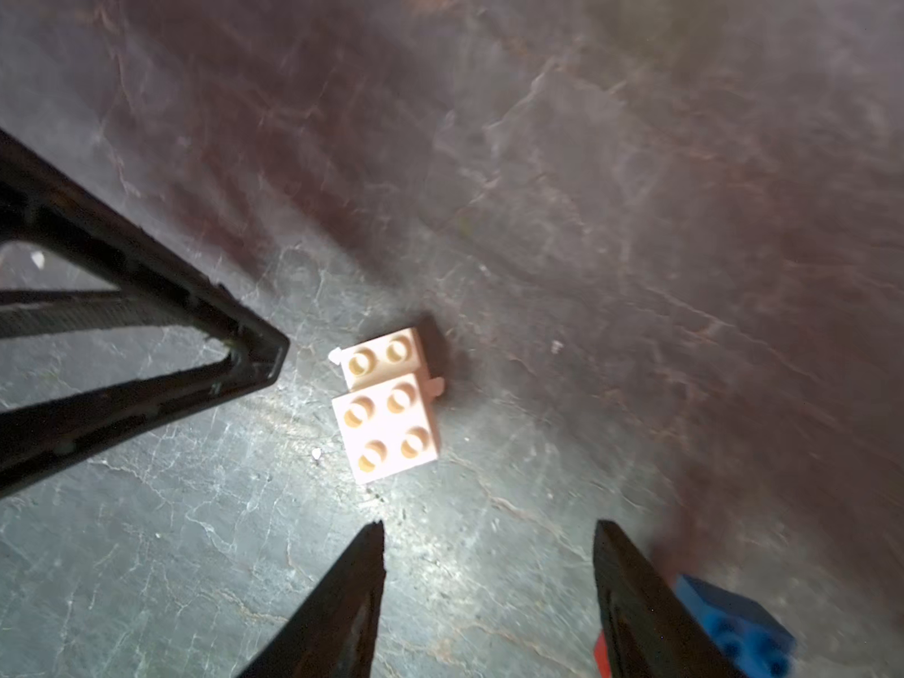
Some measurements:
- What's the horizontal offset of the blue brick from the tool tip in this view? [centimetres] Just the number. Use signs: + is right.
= 8.7
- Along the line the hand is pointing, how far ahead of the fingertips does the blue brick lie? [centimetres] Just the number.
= 0.8
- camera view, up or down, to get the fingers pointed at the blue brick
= down
